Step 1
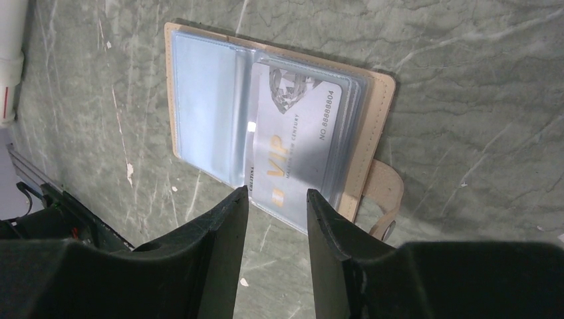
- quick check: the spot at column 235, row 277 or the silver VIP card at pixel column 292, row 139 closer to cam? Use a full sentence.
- Between the spot at column 235, row 277 and the silver VIP card at pixel column 292, row 139, the one closer to the camera is the spot at column 235, row 277.
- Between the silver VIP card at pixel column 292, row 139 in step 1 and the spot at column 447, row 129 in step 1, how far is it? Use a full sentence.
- The actual distance between the spot at column 447, row 129 in step 1 and the silver VIP card at pixel column 292, row 139 in step 1 is close to 2.9 inches.
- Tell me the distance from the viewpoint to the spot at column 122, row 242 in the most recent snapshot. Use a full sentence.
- The camera sees the spot at column 122, row 242 in the most recent snapshot at a depth of 15.9 inches.
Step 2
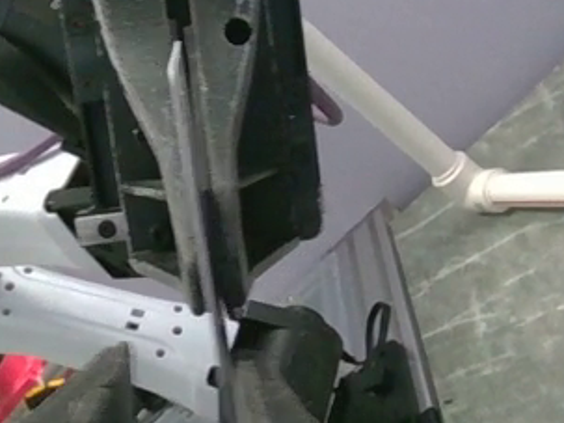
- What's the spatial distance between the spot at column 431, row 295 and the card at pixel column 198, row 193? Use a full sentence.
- In the real scene, the spot at column 431, row 295 and the card at pixel column 198, row 193 are separated by 19.5 inches, point to point.
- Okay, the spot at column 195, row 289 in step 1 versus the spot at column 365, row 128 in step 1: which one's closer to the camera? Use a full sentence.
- Of the spot at column 195, row 289 in step 1 and the spot at column 365, row 128 in step 1, the one in front from the camera's view is the spot at column 195, row 289 in step 1.
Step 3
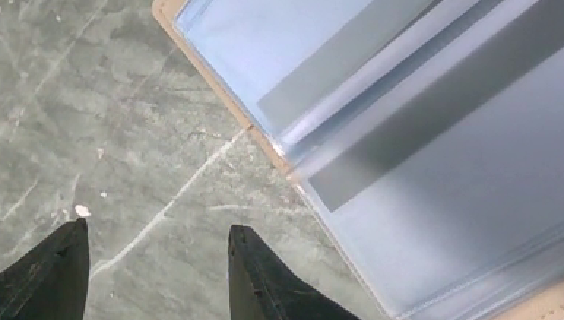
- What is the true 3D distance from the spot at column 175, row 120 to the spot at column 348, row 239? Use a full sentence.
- The 3D distance between the spot at column 175, row 120 and the spot at column 348, row 239 comes to 3.1 inches.
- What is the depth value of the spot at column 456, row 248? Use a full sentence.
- The spot at column 456, row 248 has a depth from the camera of 7.5 inches.
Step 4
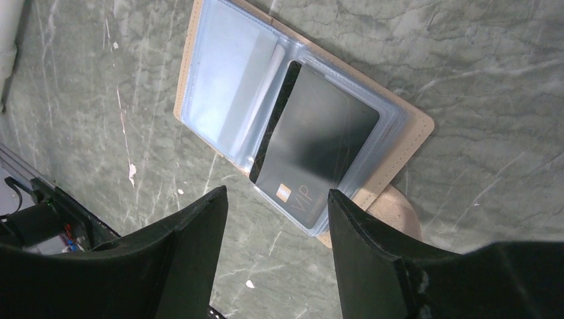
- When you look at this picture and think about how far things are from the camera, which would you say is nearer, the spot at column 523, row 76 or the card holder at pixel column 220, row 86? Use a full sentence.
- In this photo, of the spot at column 523, row 76 and the card holder at pixel column 220, row 86, the one closer to the camera is the spot at column 523, row 76.
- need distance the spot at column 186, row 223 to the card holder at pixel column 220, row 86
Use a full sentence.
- Taking depth into account, the spot at column 186, row 223 and the card holder at pixel column 220, row 86 are 4.5 inches apart.
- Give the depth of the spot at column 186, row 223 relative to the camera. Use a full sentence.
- From the lens, the spot at column 186, row 223 is about 3.7 inches away.
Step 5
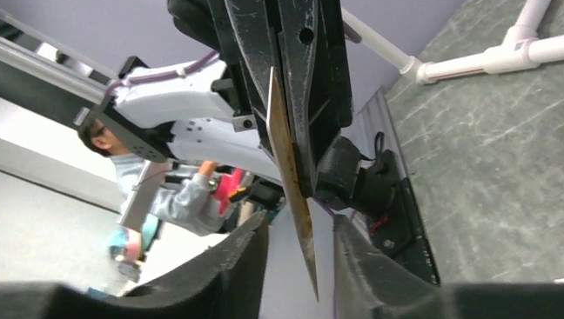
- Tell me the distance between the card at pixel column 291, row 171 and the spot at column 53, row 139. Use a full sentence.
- In the real scene, the card at pixel column 291, row 171 and the spot at column 53, row 139 are separated by 135.8 inches, point to point.
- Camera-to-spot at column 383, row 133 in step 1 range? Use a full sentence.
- Relative to the camera, the spot at column 383, row 133 in step 1 sits at a depth of 5.5 inches.
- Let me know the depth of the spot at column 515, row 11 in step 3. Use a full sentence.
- The distance from the camera to the spot at column 515, row 11 in step 3 is 6.9 inches.
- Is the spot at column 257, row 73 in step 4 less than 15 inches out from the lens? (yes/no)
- Yes
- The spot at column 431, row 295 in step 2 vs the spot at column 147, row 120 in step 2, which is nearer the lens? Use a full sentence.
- The nearer to the camera, of the spot at column 431, row 295 in step 2 and the spot at column 147, row 120 in step 2, is the spot at column 147, row 120 in step 2.
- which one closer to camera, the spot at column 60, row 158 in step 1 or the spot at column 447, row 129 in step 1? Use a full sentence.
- For the spot at column 60, row 158 in step 1 versus the spot at column 447, row 129 in step 1, closer to the camera is the spot at column 447, row 129 in step 1.
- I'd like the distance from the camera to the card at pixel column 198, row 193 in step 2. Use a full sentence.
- The distance between the lens and the card at pixel column 198, row 193 in step 2 is 7.5 inches.
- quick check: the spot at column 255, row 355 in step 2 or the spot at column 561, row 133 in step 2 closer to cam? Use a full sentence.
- Out of the spot at column 255, row 355 in step 2 and the spot at column 561, row 133 in step 2, closest to the camera is the spot at column 255, row 355 in step 2.
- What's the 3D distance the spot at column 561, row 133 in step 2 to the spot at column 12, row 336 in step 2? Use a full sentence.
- The Euclidean distance from the spot at column 561, row 133 in step 2 to the spot at column 12, row 336 in step 2 measures 17.4 inches.
